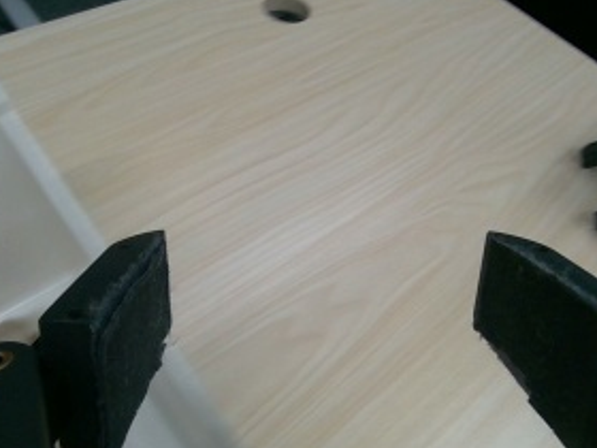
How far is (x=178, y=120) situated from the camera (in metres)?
0.368

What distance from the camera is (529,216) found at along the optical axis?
379 mm

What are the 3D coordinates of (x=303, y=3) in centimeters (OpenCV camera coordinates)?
(0.5, -23.0, 48.6)

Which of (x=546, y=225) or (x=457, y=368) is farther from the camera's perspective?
(x=546, y=225)

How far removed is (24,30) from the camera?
0.392 metres

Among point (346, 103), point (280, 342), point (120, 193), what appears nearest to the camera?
point (280, 342)

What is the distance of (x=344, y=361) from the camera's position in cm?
28.6

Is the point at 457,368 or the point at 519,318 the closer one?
the point at 519,318

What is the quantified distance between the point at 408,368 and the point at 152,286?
0.792ft

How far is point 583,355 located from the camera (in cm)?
7.2

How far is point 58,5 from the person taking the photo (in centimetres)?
140.7

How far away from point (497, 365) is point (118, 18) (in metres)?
0.425

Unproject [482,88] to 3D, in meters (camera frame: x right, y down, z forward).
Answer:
(0.180, -0.132, 0.459)

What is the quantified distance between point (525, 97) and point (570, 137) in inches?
2.29

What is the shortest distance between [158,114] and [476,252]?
0.880 ft

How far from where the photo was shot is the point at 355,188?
1.186 ft

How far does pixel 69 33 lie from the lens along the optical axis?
0.400 meters

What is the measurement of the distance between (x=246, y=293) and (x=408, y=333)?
0.358ft

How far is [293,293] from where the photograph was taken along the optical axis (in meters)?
0.304

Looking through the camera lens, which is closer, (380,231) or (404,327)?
(404,327)

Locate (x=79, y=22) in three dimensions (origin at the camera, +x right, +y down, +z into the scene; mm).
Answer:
(-196, -180, 409)

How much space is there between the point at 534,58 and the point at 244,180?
0.359 m

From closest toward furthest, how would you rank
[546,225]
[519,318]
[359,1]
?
[519,318] < [546,225] < [359,1]
